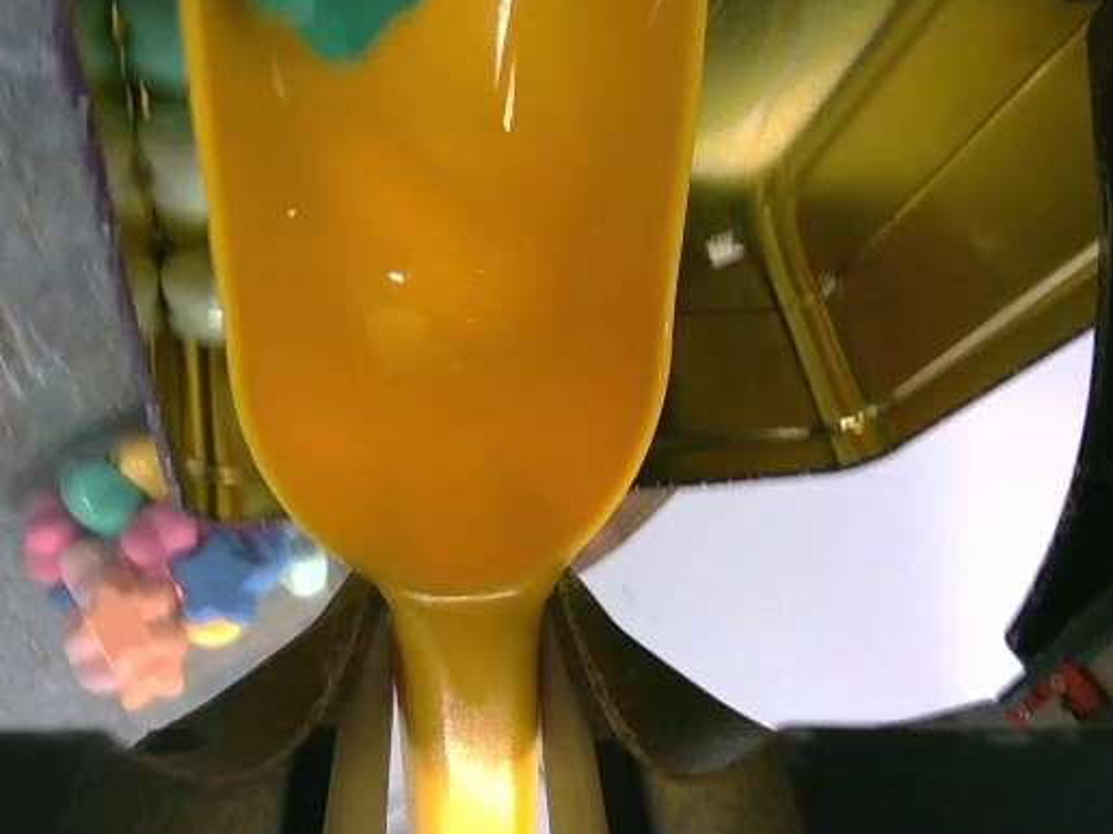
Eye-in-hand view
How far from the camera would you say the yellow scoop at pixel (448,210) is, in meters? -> 0.104 m
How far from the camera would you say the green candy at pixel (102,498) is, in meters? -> 0.203 m
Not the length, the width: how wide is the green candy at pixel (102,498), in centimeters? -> 2.0 cm
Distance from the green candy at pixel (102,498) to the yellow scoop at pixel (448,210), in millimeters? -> 139 mm
